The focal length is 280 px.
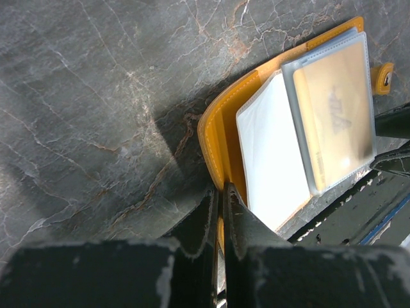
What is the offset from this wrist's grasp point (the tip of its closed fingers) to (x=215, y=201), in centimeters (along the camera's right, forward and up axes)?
(-0.4, -3.1, -0.1)

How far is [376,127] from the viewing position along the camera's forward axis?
0.200 m

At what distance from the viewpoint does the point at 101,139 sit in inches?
4.71

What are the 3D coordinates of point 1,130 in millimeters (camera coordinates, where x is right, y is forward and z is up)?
(-72, 102, 8)

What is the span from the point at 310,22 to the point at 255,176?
10.3 centimetres

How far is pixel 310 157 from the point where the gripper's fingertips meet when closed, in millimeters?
66

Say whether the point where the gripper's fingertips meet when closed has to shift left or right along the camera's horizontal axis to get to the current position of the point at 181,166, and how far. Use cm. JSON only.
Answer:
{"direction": "left", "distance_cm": 2.0}

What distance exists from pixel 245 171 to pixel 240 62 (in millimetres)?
58

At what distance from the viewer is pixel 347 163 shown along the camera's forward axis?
0.186m

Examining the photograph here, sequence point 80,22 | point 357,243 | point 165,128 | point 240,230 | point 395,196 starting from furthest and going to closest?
point 395,196, point 357,243, point 165,128, point 80,22, point 240,230

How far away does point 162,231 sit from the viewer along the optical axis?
5.65 inches

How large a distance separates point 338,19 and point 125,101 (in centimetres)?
15.3

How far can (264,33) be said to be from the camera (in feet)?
0.495

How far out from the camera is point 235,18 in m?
0.140

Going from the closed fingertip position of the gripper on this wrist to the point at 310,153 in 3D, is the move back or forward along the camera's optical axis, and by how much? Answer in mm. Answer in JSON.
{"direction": "forward", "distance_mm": 23}

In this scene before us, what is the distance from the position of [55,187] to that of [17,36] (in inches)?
2.21

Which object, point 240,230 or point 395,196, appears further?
point 395,196

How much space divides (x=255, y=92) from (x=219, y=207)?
0.066 metres

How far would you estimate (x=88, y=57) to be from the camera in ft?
0.365

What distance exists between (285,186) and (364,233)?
150 millimetres

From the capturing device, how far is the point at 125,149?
125 millimetres

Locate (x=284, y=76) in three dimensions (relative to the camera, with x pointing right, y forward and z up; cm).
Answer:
(4.5, 15.5, 4.4)

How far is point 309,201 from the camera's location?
0.191m

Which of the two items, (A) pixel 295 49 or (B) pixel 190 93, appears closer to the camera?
(B) pixel 190 93

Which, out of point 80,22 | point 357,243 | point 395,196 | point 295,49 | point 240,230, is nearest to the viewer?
point 240,230

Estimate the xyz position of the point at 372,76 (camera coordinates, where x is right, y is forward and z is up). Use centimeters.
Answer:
(13.0, 20.5, 6.0)

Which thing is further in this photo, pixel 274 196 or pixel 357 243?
pixel 357 243
